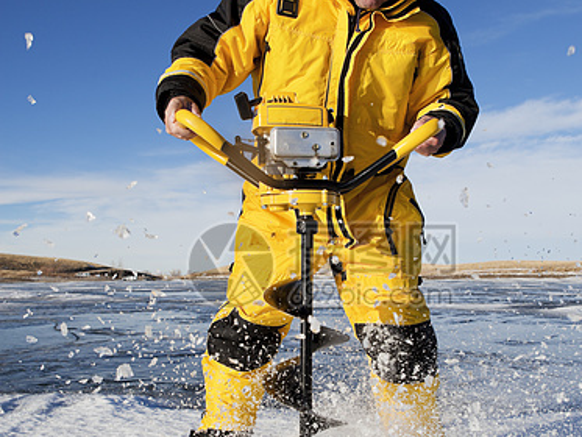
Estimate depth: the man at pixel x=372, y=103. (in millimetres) Around 1678 mm.
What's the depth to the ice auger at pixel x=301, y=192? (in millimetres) Somewhere near 1542 mm.
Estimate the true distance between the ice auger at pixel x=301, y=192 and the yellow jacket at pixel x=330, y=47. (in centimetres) That's roughly 41.8 cm.
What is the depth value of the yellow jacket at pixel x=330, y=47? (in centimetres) Depth: 165.8 cm.
